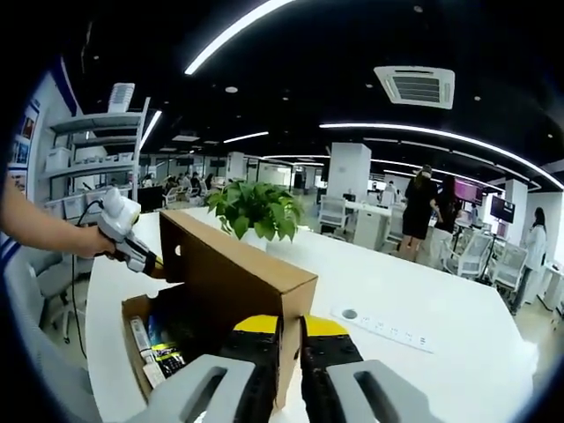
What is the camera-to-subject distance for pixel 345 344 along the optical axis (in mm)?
69

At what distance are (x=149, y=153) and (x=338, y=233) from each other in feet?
20.794

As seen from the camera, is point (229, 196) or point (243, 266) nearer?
point (243, 266)

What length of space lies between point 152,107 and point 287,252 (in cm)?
416.4

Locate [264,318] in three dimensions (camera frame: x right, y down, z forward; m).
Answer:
(-0.014, 0.051, 0.094)

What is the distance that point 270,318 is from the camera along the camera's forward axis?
0.095 m

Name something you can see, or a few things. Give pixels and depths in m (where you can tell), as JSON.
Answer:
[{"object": "box", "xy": [132, 308]}, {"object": "white power strip", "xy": [379, 326], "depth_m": 0.379}, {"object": "lid", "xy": [238, 282]}]

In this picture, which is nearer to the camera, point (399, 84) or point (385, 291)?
point (385, 291)

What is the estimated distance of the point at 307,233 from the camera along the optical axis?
115.8 cm

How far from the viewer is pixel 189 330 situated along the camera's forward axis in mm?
255

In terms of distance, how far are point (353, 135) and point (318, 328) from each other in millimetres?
5566

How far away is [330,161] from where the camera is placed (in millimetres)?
5406

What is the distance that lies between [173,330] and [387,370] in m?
0.341

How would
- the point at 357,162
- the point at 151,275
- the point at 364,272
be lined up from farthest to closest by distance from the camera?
1. the point at 357,162
2. the point at 364,272
3. the point at 151,275

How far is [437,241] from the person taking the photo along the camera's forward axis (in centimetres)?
196.8

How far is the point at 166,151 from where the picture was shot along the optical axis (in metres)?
4.958

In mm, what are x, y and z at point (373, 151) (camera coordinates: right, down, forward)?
(2795, -2550, 5457)

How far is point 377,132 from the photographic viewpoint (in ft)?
13.387
